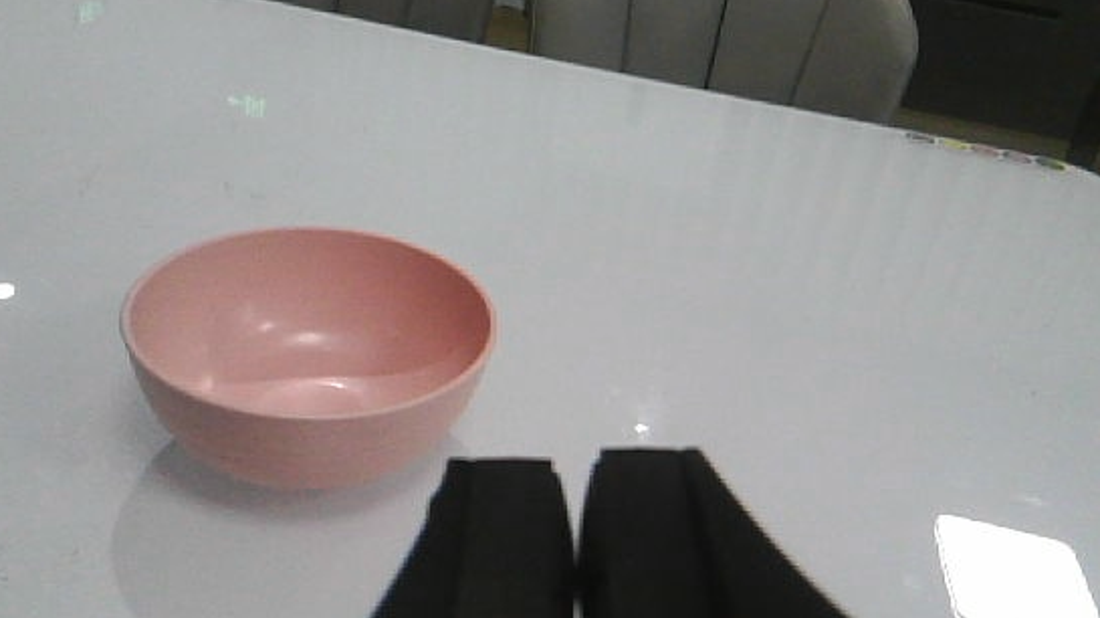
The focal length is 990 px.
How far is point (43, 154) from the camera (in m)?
0.581
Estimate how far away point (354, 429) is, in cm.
32.5
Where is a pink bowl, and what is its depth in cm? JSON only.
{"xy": [307, 358], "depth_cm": 41.0}
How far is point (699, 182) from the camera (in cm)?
70.2
